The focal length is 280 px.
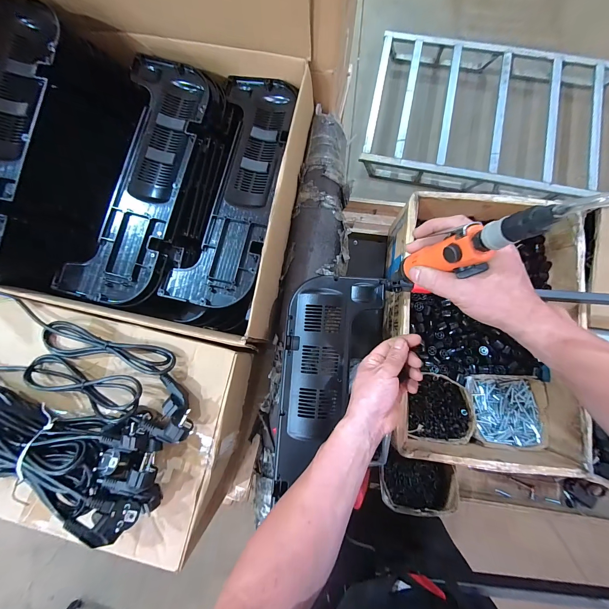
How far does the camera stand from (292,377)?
0.47m

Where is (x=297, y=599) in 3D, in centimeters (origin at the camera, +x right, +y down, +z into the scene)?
(-0.8, 32.3, 30.6)

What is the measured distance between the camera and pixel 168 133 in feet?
1.80

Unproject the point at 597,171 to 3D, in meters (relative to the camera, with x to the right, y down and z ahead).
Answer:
(1.472, -0.666, 1.404)

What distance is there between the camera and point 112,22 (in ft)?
1.77

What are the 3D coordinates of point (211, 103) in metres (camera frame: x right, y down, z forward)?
(-0.182, -0.395, 0.549)

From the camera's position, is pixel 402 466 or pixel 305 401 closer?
pixel 305 401

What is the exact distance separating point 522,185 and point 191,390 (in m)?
1.75

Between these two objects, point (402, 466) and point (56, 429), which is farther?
point (402, 466)

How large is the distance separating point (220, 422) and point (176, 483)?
11.9 cm

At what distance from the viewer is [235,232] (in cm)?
53.4

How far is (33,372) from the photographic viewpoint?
1.574 feet

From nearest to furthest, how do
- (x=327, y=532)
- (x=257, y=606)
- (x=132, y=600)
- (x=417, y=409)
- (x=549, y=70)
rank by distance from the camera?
(x=257, y=606), (x=327, y=532), (x=417, y=409), (x=132, y=600), (x=549, y=70)

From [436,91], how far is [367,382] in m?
1.97

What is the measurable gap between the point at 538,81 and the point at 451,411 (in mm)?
2069

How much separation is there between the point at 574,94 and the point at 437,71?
0.77 m

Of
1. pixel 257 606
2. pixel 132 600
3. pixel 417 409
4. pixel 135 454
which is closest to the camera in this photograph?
pixel 257 606

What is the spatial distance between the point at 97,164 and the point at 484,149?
1.78 metres

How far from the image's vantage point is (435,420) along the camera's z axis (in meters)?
0.62

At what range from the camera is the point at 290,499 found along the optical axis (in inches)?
14.02

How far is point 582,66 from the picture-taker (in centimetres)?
152.1

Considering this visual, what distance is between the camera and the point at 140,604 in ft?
4.10

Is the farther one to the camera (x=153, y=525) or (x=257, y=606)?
(x=153, y=525)
